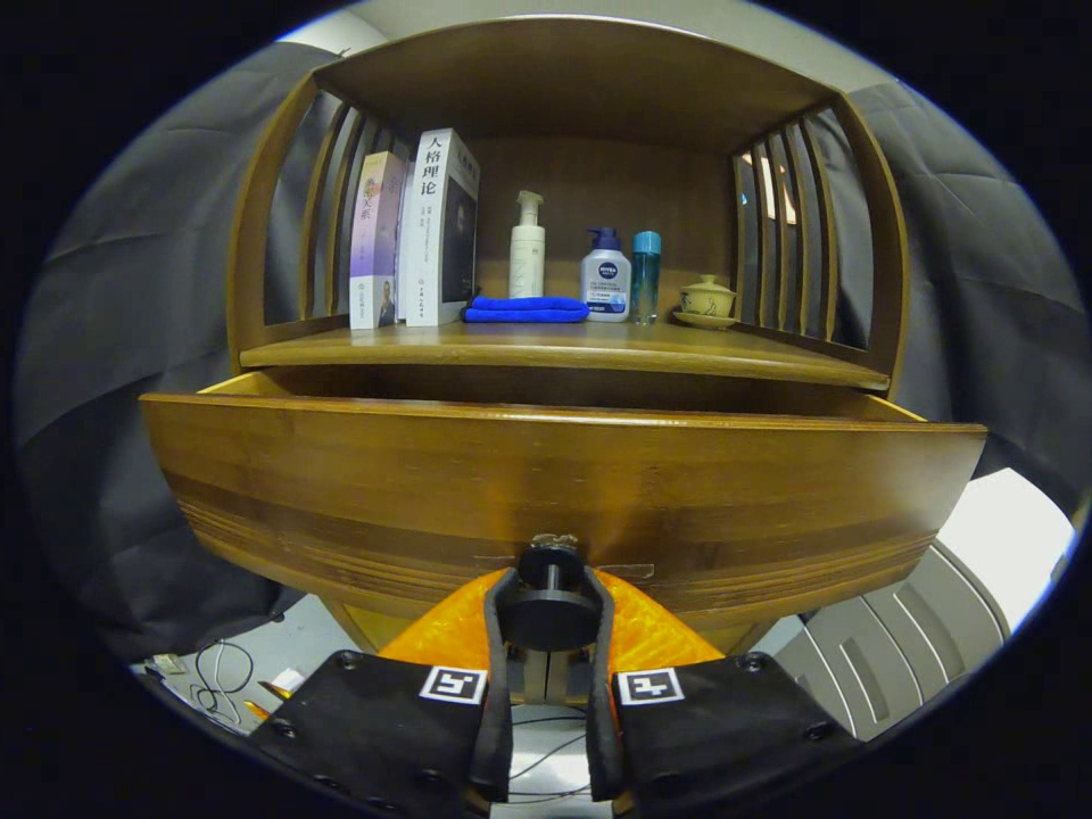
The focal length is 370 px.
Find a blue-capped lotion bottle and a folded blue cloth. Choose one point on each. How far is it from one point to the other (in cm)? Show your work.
Blue-capped lotion bottle: at (605, 278), depth ≈ 41.5 cm
Folded blue cloth: at (524, 309), depth ≈ 38.8 cm
Gap in the image plane ≈ 11.0 cm
Depth gap = 41.5 - 38.8 = 2.7 cm
Straight-line distance = √(gap in the image plane² + depth gap²) = √(11.0² + 2.7²) = 11.3 cm
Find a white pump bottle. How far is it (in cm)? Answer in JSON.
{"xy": [527, 247], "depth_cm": 40.8}
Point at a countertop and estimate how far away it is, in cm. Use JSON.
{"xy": [734, 356], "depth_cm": 22.6}
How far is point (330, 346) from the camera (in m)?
0.231
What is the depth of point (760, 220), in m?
0.392
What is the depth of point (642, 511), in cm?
12.6
